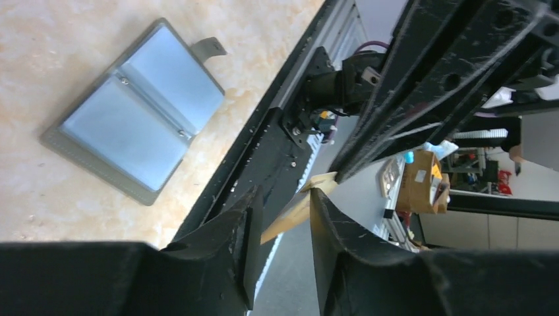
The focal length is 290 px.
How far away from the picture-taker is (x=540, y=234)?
3583 millimetres

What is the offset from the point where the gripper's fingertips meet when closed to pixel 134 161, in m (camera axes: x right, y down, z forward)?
(-0.135, -0.016, 0.106)

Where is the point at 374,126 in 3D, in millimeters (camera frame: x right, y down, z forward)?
(52, -18, 162)

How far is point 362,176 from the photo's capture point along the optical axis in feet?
2.245

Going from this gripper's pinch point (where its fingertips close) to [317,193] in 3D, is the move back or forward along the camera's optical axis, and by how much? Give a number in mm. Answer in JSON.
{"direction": "back", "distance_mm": 19}

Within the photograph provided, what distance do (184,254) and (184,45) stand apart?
27.3 centimetres

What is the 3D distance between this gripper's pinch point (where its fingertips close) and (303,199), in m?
0.011

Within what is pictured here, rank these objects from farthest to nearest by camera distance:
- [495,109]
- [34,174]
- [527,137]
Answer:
1. [527,137]
2. [495,109]
3. [34,174]

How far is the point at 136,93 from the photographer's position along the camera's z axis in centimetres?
25.5

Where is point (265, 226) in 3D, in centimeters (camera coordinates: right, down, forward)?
(-2.6, 9.8, 40.7)

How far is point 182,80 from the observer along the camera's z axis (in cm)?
28.7

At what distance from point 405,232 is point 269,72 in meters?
0.723

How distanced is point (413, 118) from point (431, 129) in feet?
0.143

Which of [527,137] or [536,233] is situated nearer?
[527,137]

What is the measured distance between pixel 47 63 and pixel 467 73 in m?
0.283

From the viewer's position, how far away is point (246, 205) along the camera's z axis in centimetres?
11.3

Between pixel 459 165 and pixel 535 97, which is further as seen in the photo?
pixel 459 165

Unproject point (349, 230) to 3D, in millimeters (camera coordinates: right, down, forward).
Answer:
(20, 22, 87)

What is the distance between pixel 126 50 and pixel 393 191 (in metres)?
0.778

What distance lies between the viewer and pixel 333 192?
22.50 inches

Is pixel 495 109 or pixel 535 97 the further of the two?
pixel 495 109

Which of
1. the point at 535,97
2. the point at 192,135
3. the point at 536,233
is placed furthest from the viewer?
the point at 536,233

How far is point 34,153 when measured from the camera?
0.683 feet

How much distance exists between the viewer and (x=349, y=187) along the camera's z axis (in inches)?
24.64

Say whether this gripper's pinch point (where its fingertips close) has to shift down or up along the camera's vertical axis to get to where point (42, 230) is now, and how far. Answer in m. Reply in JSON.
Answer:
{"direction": "down", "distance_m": 0.036}

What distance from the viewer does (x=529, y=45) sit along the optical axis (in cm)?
14.7

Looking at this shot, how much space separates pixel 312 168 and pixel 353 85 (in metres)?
0.167
